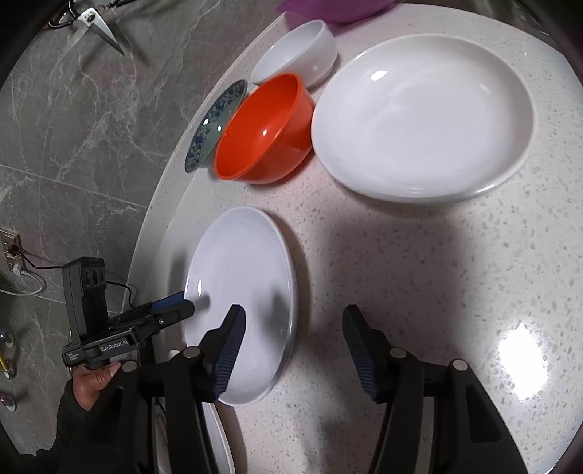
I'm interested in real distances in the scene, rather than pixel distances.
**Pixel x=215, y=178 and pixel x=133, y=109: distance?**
230 mm

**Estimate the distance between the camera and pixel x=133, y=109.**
265 mm

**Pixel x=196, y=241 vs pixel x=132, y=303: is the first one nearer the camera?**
yes

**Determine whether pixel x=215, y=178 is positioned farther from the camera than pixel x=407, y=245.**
yes

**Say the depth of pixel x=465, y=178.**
91 mm

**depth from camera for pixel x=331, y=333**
135 mm

